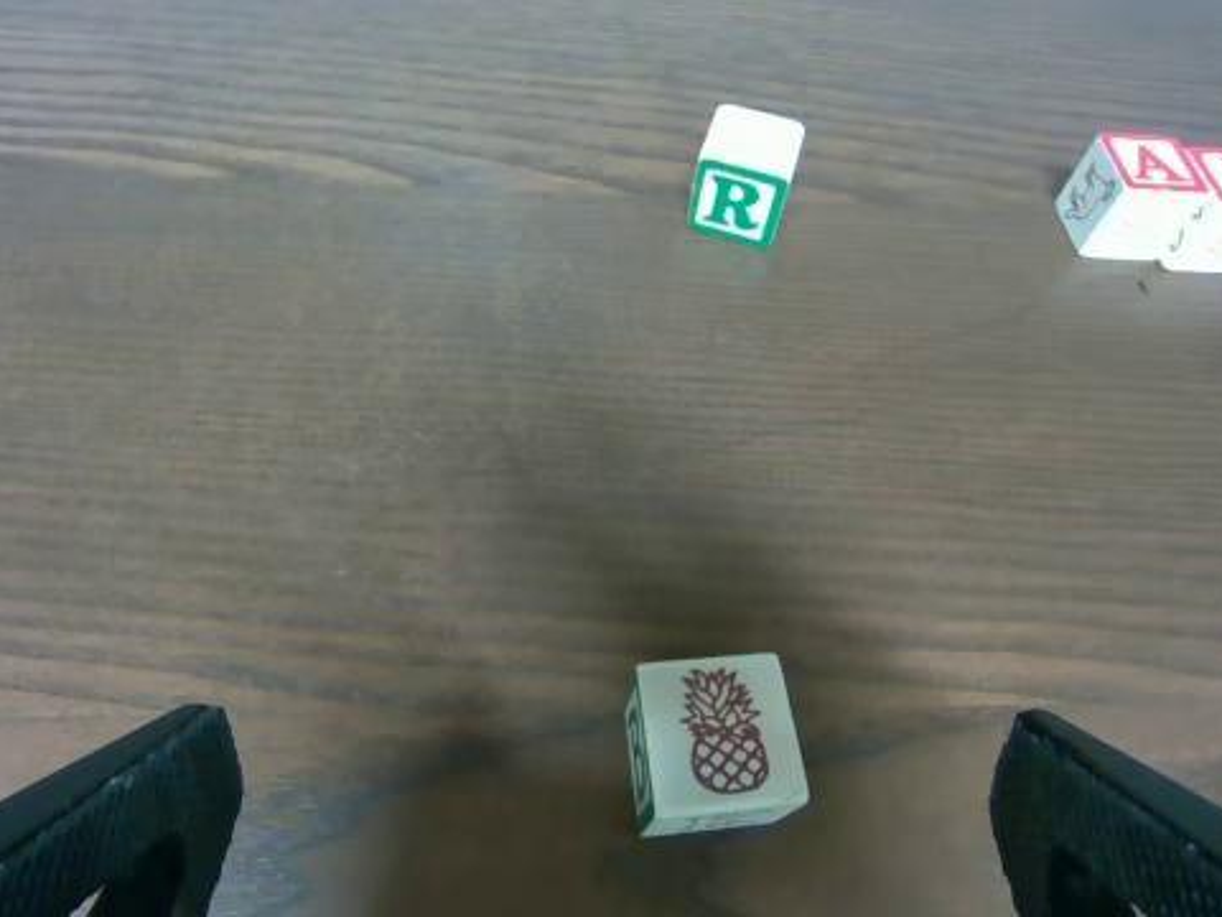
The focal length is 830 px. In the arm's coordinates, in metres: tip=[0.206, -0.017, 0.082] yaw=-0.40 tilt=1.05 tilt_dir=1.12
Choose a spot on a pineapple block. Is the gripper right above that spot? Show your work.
Pineapple block: at (719, 775)
Spot straight below the gripper: (566, 868)
Offset right in the image ≈ 0.027 m
Offset up in the image ≈ 0.011 m
Image right, in the arm's axes = (cos(yaw), sin(yaw)) = (cos(-0.40), sin(-0.40)) = (0.921, -0.389)
Image up, in the arm's axes = (-sin(yaw), cos(yaw)) = (0.389, 0.921)
Move = offset right * image right + offset up * image up = 0.027 * (0.921, -0.389) + 0.011 * (0.389, 0.921) = (0.029, 0.000) m
New position = tip + move = (0.206, -0.017) + (0.029, 0.000) = (0.235, -0.017) m
Length of the move = sqrt(0.029^2 + 0.000^2) = 0.029 m
Lined up (within 0.02 m)? 0.029 >= 0.02, so no
